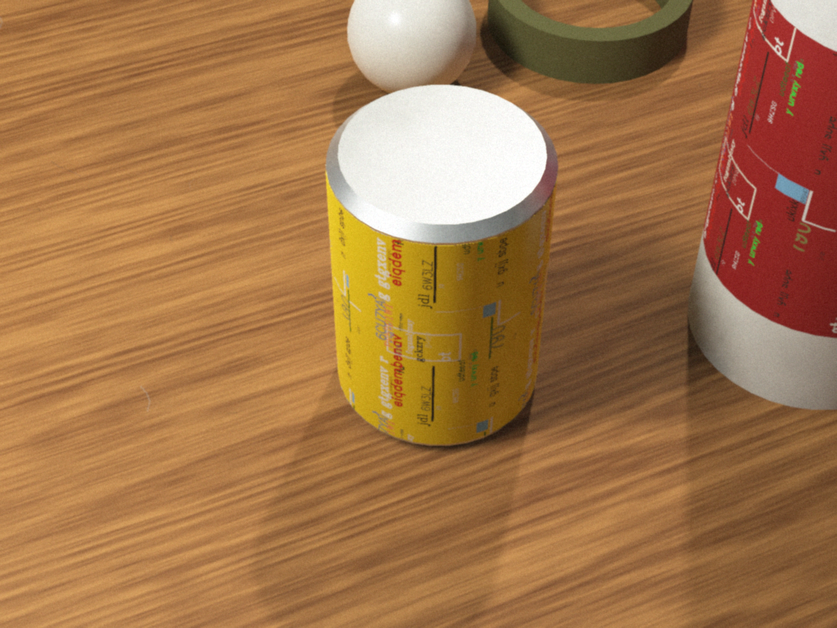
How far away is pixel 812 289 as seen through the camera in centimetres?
47.4

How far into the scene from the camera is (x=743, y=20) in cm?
67.5

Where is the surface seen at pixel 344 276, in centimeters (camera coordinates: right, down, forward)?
(-2.4, -1.2, 46.2)

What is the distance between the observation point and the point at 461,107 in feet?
1.513

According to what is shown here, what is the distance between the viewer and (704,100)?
0.635m

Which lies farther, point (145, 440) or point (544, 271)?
point (145, 440)

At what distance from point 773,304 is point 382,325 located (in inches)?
5.39

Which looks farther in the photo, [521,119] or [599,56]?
[599,56]

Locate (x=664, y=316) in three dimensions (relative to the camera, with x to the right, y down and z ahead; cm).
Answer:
(9.5, 0.1, 54.8)

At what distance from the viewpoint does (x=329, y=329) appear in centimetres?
54.3

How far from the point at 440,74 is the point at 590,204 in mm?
86

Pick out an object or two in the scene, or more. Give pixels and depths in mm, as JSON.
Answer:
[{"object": "can", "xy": [440, 260], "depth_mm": 431}]

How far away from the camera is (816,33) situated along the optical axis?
0.411m

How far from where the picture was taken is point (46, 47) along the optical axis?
65.9 cm

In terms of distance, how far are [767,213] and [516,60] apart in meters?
0.216

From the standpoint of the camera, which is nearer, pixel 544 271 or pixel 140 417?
pixel 544 271

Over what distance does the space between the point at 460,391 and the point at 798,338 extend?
120 mm

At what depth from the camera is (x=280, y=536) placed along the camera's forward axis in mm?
480
